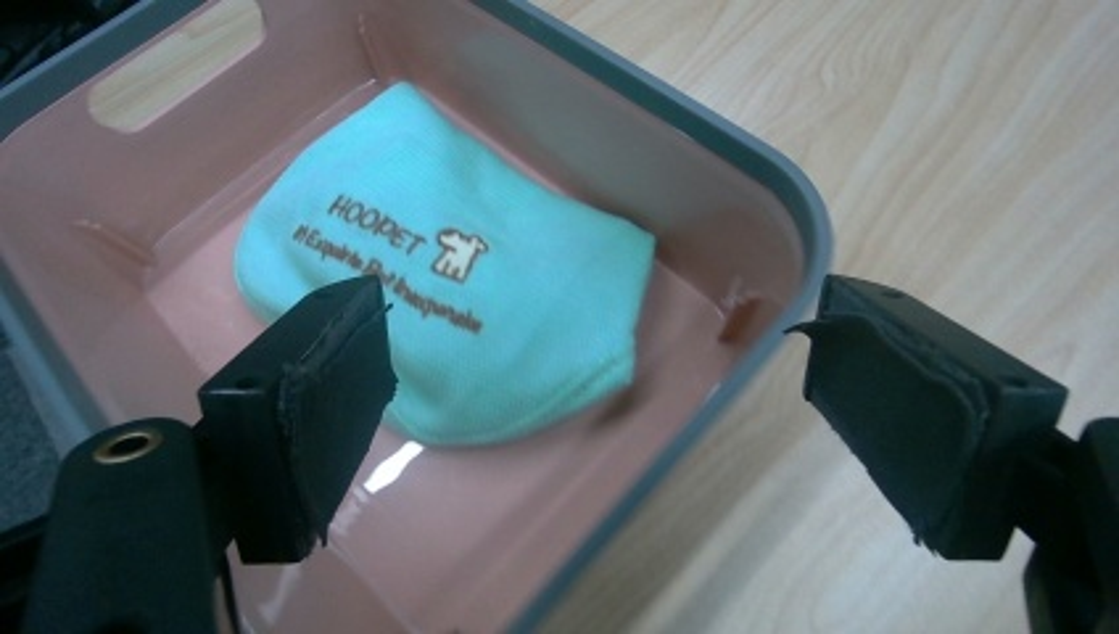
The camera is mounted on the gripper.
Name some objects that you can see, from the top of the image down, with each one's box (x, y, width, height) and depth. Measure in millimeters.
pink plastic bin: [0, 0, 831, 631]; 255 mm
turquoise folded cloth: [235, 85, 420, 361]; 231 mm

